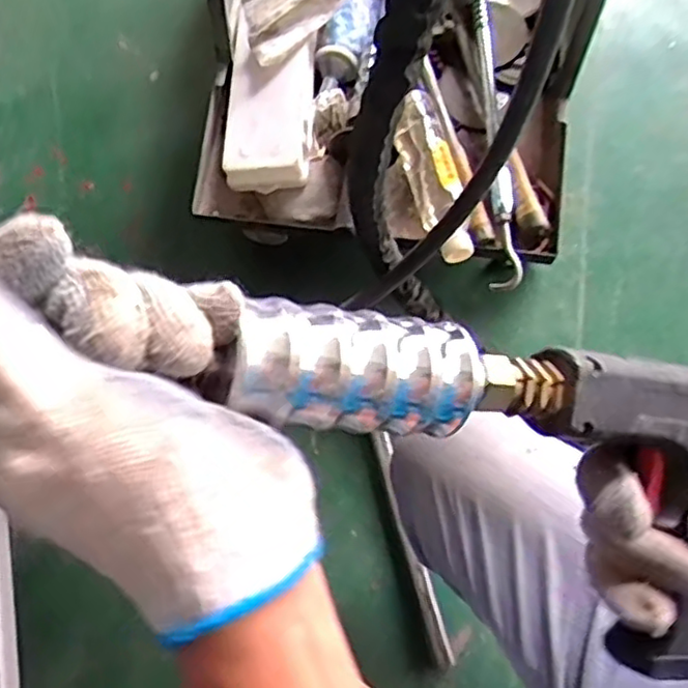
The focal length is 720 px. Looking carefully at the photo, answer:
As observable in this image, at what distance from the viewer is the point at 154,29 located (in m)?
0.987

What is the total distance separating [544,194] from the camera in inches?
32.03

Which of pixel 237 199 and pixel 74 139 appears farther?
pixel 74 139

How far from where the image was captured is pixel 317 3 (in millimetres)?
809

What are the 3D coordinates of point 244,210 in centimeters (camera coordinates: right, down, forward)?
(-11.5, -15.4, 83.0)

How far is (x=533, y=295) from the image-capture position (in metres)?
0.912

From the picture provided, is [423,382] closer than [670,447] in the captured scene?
Yes

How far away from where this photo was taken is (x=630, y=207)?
901 millimetres

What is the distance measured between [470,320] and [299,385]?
2.334ft

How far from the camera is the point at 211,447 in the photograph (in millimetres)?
208

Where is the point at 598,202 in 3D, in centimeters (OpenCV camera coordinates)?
(33.3, -18.5, 94.1)

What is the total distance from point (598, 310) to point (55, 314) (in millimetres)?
814

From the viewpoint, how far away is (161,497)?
0.632 ft

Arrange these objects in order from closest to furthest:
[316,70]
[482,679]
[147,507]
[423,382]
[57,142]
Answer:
1. [147,507]
2. [423,382]
3. [482,679]
4. [316,70]
5. [57,142]

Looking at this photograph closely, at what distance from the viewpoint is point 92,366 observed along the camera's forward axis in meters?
0.205

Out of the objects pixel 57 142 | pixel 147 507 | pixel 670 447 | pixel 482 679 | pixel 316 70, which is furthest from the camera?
pixel 57 142

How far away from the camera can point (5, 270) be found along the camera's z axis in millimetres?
216

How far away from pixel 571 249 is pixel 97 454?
0.814m

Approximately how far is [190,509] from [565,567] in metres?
0.416

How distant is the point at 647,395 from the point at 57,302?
249mm

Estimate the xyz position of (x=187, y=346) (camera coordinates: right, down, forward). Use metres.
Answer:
(-0.049, 0.001, 0.225)

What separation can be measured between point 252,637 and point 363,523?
621 mm

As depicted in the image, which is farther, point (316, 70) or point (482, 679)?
point (316, 70)
